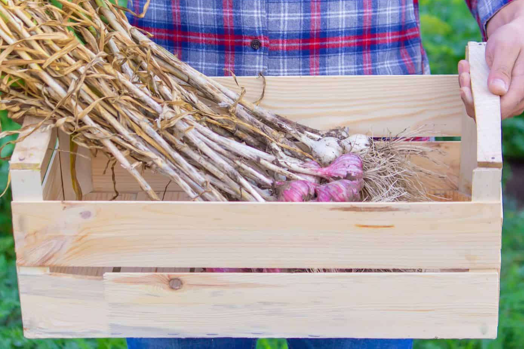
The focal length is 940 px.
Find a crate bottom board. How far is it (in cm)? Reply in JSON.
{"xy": [261, 303], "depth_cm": 91.0}
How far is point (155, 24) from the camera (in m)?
1.142
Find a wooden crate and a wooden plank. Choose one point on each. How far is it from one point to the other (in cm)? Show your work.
Wooden crate: pixel (188, 238), depth ≈ 89.1 cm
Wooden plank: pixel (259, 234), depth ≈ 88.9 cm
Offset in the image plane ≈ 6.8 cm
Depth offset = 89.1 - 88.9 = 0.2 cm
Distance = √(offset in the image plane² + depth offset²) = √(6.8² + 0.2²) = 6.8 cm
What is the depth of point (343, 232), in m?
0.888
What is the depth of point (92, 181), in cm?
109.3
